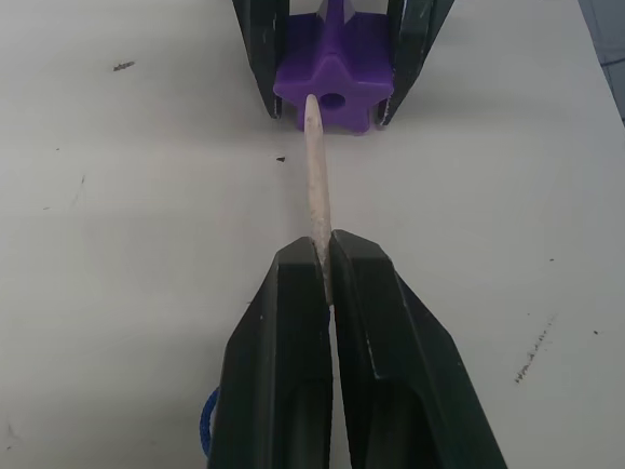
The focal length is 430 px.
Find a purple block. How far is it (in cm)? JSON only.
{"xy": [331, 59], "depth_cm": 10.6}
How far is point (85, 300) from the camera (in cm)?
11.0
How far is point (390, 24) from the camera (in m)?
0.114
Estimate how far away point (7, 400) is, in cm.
10.0
